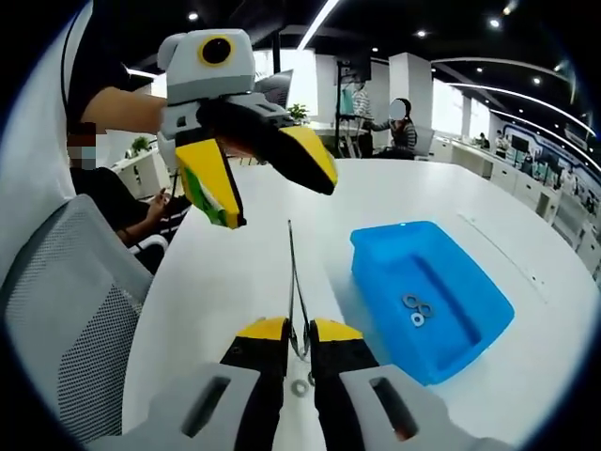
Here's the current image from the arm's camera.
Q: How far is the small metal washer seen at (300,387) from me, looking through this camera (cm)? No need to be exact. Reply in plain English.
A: Judging by eye, the small metal washer seen at (300,387) is 12 cm from the camera.
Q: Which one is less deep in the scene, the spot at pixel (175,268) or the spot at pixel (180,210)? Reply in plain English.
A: Looking at the spot at pixel (175,268) and the spot at pixel (180,210), what sits nearer the lens is the spot at pixel (175,268).
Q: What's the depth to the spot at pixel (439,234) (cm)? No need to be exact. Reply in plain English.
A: The spot at pixel (439,234) has a depth from the camera of 20 cm.
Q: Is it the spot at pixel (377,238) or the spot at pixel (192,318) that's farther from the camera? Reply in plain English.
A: Between the spot at pixel (377,238) and the spot at pixel (192,318), the one lying at greater depth is the spot at pixel (377,238).
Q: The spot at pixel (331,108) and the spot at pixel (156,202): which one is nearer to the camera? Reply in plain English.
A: Between the spot at pixel (331,108) and the spot at pixel (156,202), the lens is nearest to the spot at pixel (156,202).
